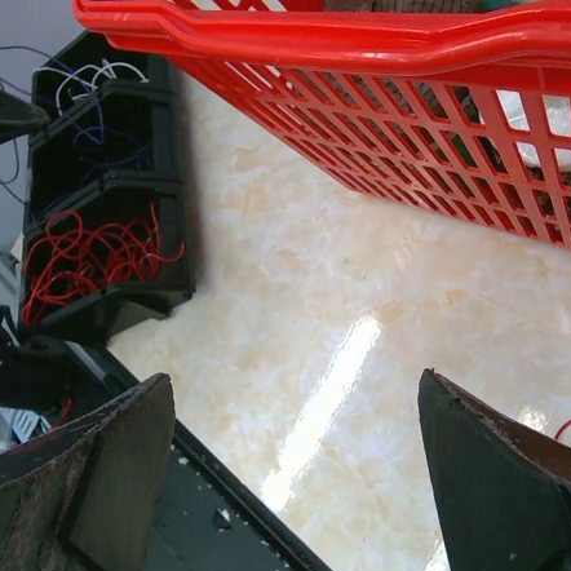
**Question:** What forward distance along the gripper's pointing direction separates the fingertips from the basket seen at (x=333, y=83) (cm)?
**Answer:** 13.9

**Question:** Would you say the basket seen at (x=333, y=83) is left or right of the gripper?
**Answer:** right

